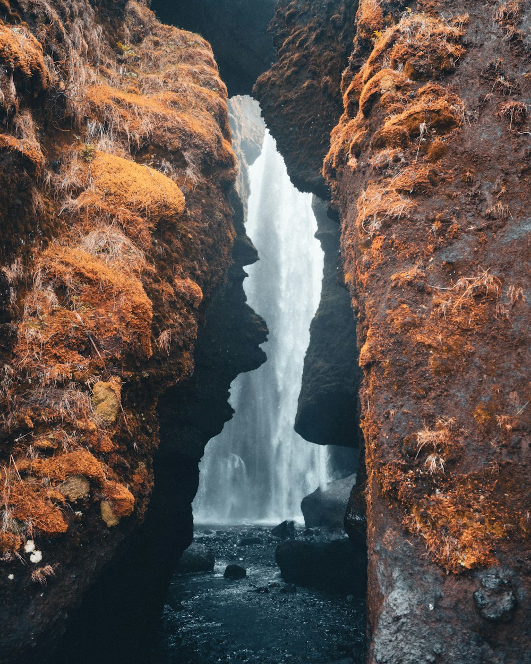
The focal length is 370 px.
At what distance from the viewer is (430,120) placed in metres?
5.17

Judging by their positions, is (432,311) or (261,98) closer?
(432,311)

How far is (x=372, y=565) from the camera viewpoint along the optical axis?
4047 millimetres

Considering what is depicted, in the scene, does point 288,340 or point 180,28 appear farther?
point 288,340

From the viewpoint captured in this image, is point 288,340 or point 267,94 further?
point 288,340

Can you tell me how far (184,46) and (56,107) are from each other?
4.84 m

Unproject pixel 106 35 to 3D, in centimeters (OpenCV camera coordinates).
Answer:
(-315, -587, 733)

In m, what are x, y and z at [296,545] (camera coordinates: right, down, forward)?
(0.96, 6.69, 11.58)

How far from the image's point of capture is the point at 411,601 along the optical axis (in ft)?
11.5

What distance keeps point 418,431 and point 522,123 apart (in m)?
4.03

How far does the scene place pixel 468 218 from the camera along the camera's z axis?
4.60 meters

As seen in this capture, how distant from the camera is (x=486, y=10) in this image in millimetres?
5504

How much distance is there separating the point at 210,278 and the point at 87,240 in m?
3.07

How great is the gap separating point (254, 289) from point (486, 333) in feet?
104

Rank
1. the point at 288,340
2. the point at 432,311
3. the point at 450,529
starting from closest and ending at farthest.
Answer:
1. the point at 450,529
2. the point at 432,311
3. the point at 288,340

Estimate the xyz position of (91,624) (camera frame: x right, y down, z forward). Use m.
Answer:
(-2.20, 3.69, 4.67)

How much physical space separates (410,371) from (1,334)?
14.8 feet

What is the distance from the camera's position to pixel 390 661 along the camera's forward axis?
3.39 m

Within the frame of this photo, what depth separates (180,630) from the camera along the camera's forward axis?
7.47 m

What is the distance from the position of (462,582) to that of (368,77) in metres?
7.14

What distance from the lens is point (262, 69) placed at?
12.4m

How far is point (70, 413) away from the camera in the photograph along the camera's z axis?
387 centimetres

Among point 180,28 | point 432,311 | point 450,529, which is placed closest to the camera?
point 450,529
